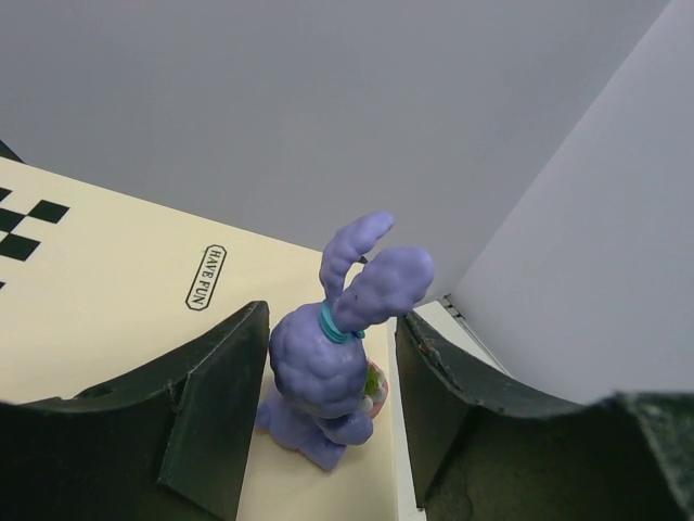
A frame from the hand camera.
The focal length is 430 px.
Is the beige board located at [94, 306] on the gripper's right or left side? Left
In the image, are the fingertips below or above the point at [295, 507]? Above
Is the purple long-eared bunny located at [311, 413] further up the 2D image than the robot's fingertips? No
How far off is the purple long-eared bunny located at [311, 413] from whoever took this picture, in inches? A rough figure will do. 5 inches
